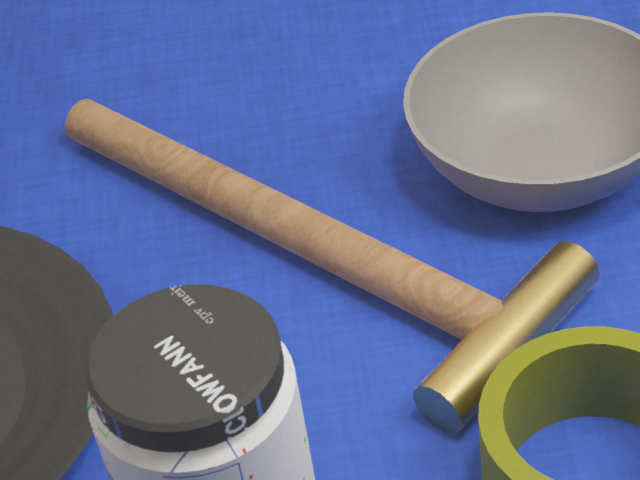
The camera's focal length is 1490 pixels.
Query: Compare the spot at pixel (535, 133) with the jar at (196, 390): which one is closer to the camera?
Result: the jar at (196, 390)
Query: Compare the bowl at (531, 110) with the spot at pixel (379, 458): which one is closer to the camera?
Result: the spot at pixel (379, 458)
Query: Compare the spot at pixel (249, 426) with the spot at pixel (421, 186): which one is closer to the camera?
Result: the spot at pixel (249, 426)
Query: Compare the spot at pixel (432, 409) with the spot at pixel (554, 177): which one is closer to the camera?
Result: the spot at pixel (432, 409)
